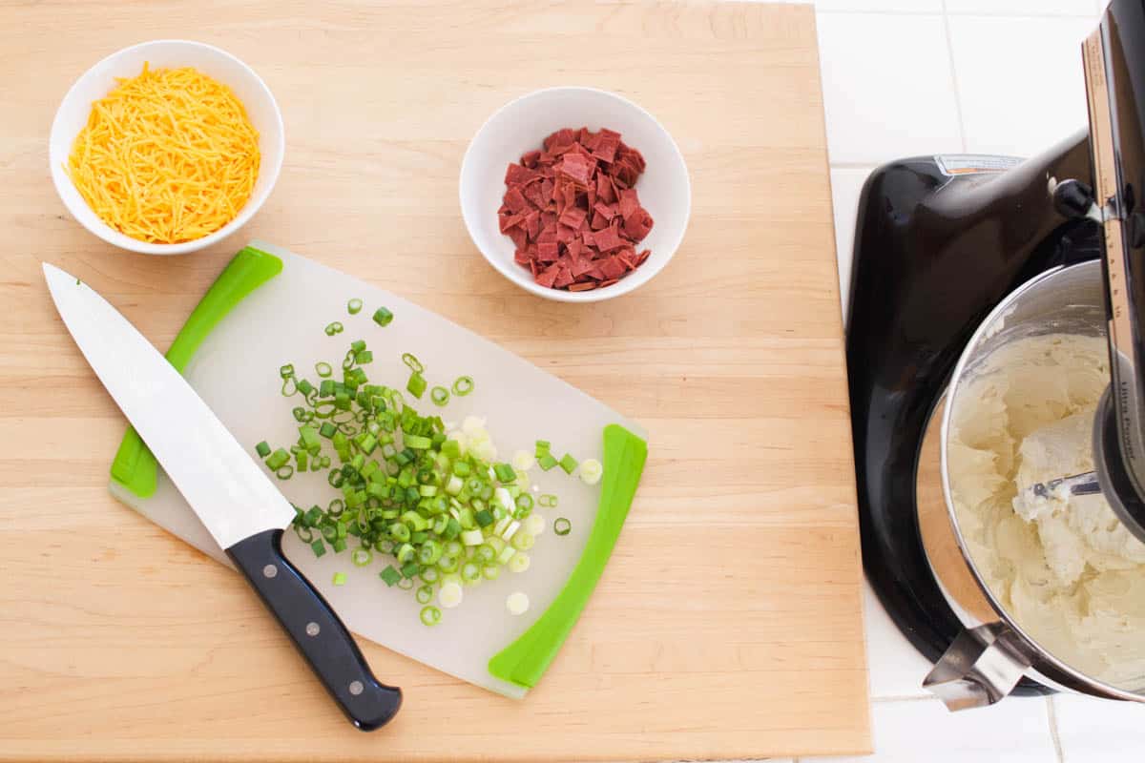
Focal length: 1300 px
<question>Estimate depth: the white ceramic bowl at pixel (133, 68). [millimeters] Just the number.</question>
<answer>736</answer>
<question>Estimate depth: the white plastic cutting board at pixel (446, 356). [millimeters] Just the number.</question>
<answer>760</answer>
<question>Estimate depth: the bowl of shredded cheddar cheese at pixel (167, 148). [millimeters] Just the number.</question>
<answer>725</answer>
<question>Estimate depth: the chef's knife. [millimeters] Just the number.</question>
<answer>715</answer>
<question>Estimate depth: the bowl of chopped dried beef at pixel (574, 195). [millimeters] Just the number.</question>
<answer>745</answer>
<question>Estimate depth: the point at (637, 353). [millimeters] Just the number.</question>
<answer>764</answer>
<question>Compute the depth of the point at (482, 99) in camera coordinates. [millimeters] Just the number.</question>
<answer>785</answer>
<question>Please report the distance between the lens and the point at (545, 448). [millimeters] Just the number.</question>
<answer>744</answer>
